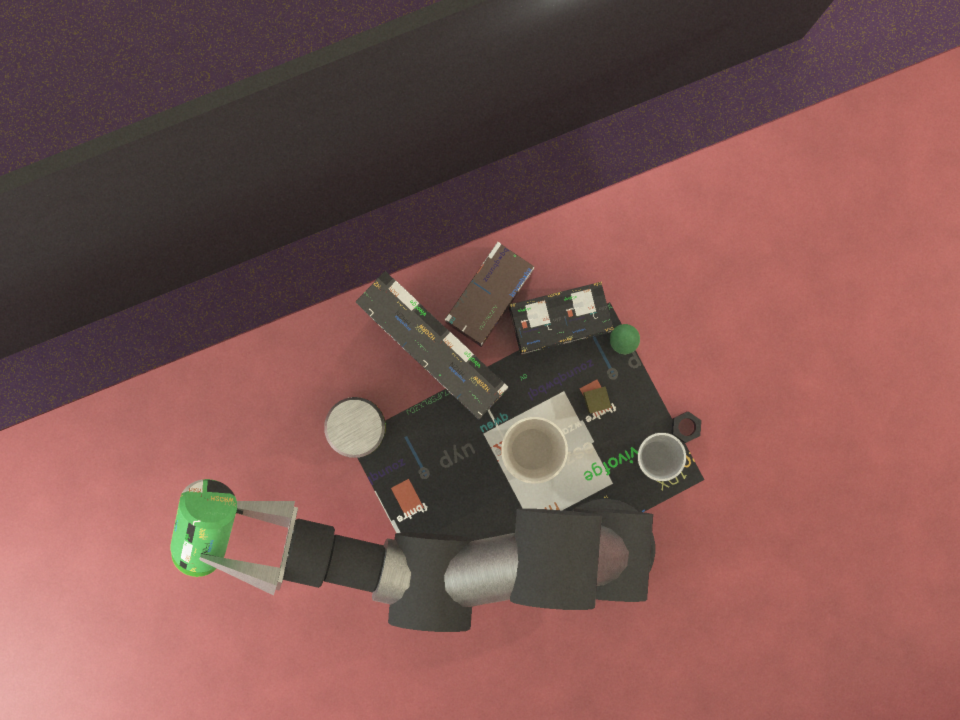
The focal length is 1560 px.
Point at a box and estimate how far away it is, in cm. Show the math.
Location: (560, 318)
Edge pixels: (514, 329), (607, 306)
Apparent size = √((607 − 514)² + (329 − 306)²) = 96 px
Actual size ≈ 13.2 cm
Distance from the camera = focal length × actual size / apparent size = 1560 × 13.2 / 96 = 214.5 cm
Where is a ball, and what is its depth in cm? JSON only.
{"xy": [625, 339], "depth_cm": 218.2}
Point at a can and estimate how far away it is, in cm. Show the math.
Location: (355, 427)
Edge pixels: (333, 448), (376, 405)
Apparent size = √((376 − 333)² + (448 − 405)²) = 61 px
Actual size ≈ 8.5 cm
Distance from the camera = focal length × actual size / apparent size = 1560 × 8.5 / 61 = 217.4 cm
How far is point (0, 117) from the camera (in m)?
3.063
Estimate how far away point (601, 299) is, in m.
2.154
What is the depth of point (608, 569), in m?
1.995
